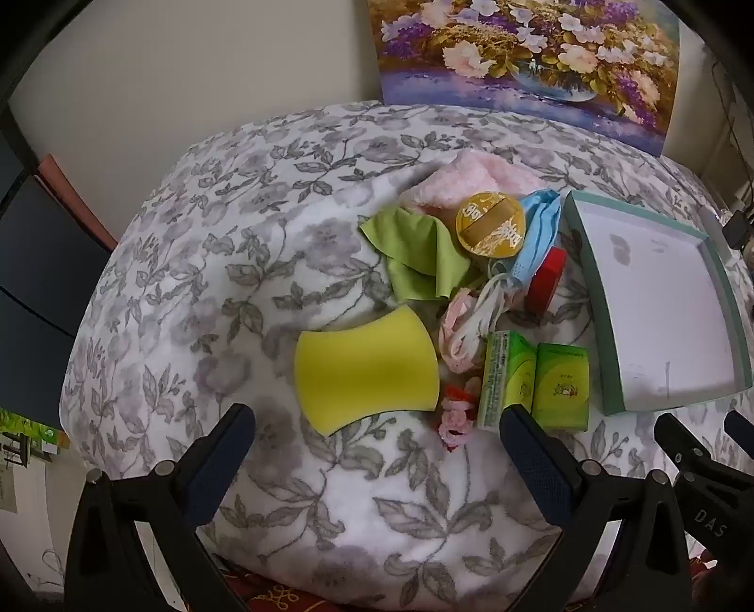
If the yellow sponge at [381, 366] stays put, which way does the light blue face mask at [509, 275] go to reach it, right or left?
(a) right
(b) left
(b) left
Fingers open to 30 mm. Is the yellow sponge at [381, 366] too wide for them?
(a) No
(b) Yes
(b) Yes
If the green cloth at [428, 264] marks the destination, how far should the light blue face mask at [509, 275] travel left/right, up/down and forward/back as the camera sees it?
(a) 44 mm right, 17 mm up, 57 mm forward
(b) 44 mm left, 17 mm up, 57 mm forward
(b) 44 mm left, 17 mm up, 57 mm forward
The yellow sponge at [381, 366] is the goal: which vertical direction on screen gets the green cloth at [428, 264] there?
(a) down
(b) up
(a) down
